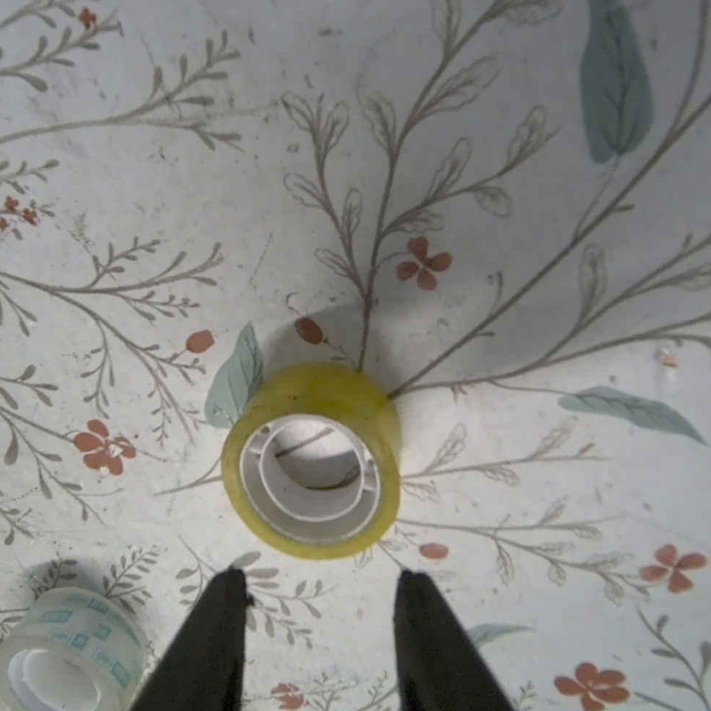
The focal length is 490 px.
1. Could you estimate how far the tape roll at (310, 457) is from the fingertips of the gripper? No need to be exact.
about 2 inches
